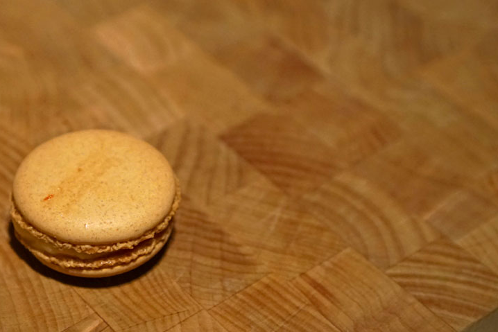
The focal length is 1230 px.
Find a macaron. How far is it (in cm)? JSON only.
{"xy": [93, 203], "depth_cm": 32.8}
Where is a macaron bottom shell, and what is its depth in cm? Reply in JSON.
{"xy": [109, 260], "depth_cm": 33.2}
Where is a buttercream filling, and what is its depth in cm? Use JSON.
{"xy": [91, 251], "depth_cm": 32.8}
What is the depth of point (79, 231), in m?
0.324
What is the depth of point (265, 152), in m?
0.382
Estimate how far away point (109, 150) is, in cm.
34.3
